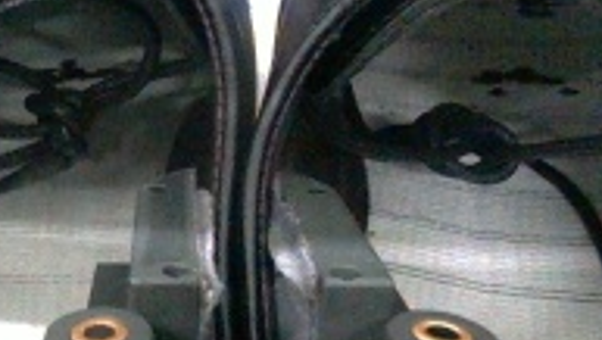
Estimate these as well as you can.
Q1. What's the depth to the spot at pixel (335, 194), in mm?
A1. Approx. 105mm.

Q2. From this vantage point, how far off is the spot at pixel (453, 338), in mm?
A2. Approx. 76mm.

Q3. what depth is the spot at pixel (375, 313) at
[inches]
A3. Approx. 3.2in.

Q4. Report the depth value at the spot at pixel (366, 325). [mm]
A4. Approx. 80mm.

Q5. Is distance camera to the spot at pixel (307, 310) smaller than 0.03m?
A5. No.

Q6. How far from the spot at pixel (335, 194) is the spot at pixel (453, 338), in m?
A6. Approx. 0.034m.

